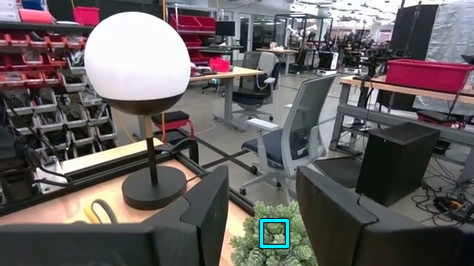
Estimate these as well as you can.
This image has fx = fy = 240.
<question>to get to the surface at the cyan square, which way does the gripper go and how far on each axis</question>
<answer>Right by 4 cm, down by 17 cm and forward by 15 cm</answer>
